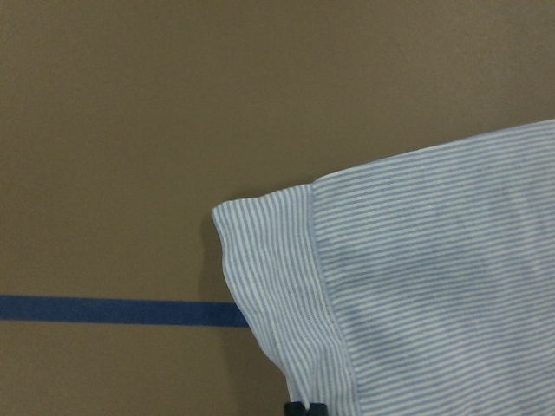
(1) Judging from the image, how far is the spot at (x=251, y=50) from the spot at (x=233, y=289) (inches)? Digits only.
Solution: 5.1
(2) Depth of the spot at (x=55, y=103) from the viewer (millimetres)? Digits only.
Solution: 206
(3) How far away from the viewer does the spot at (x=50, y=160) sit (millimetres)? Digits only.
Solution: 203
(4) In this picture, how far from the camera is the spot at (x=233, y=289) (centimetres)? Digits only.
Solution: 19.5
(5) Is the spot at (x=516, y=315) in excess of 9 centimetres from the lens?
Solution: Yes.
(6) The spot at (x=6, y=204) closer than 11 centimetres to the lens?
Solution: No.
